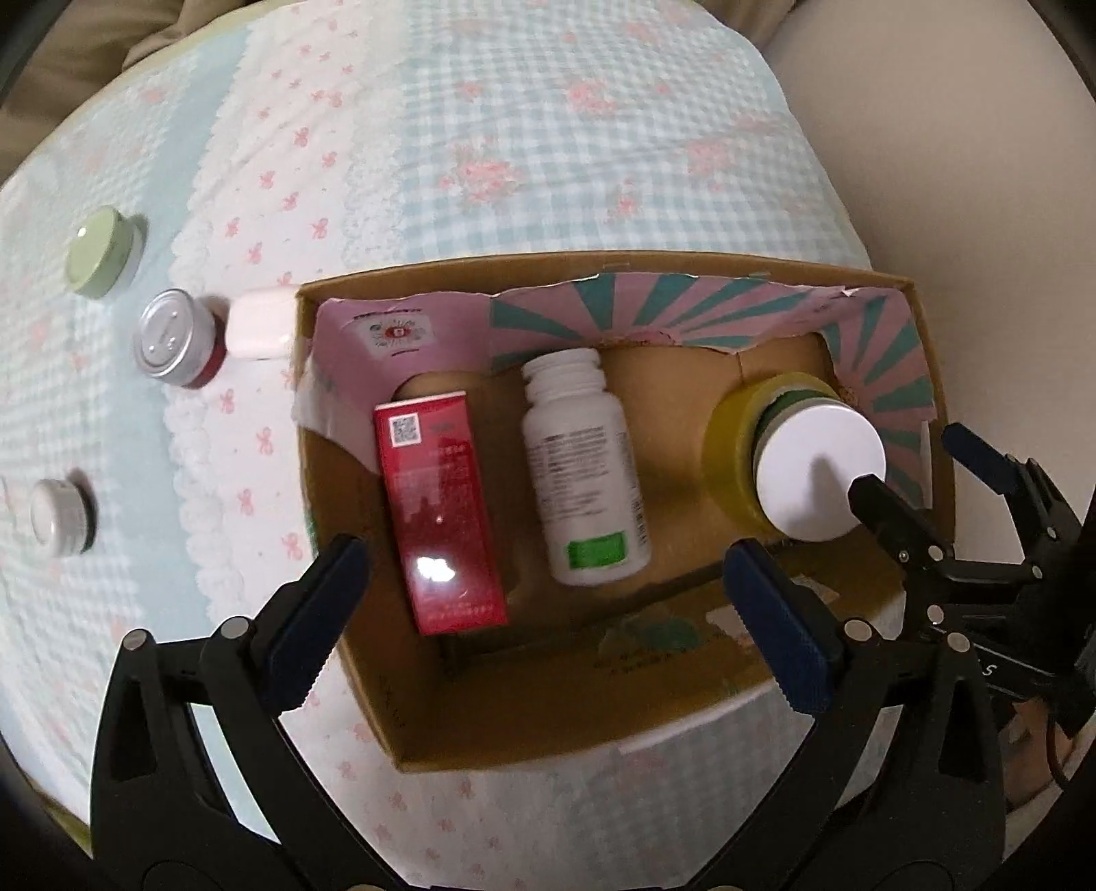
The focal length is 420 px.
Q: What's the depth of the cardboard box at (583,672) in this frame? Tell me briefly.
A: Roughly 15.8 cm from the viewpoint.
Q: Do you know how wide the white-lidded jar at (576,428) is? Tell me briefly.
A: 4.4 cm, roughly.
Q: Tell me the actual length of the white-lidded jar at (576,428). Tell me briefly.
A: Approximately 10.1 cm.
Q: The white-lidded jar at (576,428) is how far from the camera? Answer in a sentence.
A: The camera is 17.5 cm from the white-lidded jar at (576,428).
